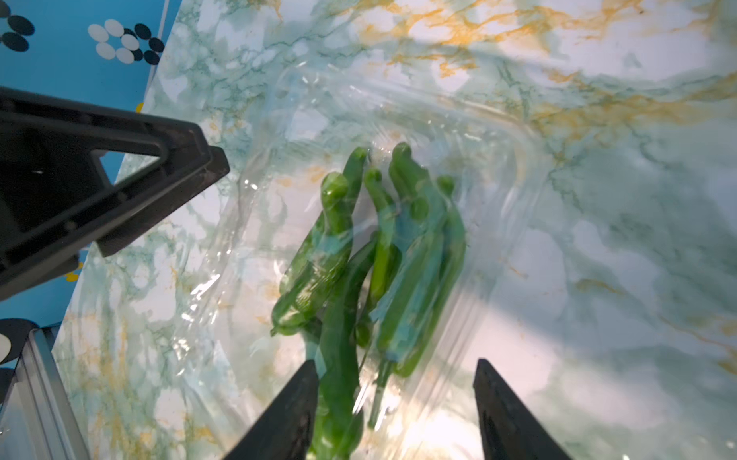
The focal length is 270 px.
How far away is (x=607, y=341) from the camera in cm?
11.5

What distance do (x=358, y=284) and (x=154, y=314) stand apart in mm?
265

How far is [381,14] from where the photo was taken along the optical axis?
194 millimetres

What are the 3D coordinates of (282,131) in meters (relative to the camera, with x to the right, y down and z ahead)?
(-0.071, -0.078, 0.228)

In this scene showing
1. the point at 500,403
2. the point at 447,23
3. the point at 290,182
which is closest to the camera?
the point at 500,403

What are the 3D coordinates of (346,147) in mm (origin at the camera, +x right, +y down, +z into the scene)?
(-15, -56, 195)

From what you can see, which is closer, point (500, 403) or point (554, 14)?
point (500, 403)

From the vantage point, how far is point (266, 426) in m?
0.067

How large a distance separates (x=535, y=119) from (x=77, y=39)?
52.9cm

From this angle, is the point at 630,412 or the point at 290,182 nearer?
the point at 630,412

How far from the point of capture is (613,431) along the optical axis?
0.366 feet

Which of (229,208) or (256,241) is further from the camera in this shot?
(229,208)

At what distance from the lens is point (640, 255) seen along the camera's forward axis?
0.112m

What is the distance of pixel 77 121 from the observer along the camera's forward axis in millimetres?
96

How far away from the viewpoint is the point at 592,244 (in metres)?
0.121

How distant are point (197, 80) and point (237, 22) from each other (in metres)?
0.073

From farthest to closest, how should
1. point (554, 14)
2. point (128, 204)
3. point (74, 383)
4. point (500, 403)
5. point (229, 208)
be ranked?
point (74, 383), point (229, 208), point (554, 14), point (128, 204), point (500, 403)

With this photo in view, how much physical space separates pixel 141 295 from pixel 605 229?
0.407 m

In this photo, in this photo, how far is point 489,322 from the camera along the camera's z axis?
139 mm

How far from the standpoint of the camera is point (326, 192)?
0.494ft

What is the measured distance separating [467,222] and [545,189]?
0.137 ft

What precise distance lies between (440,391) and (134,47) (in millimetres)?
538

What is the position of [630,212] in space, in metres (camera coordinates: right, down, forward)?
(0.122, -0.007, 0.115)
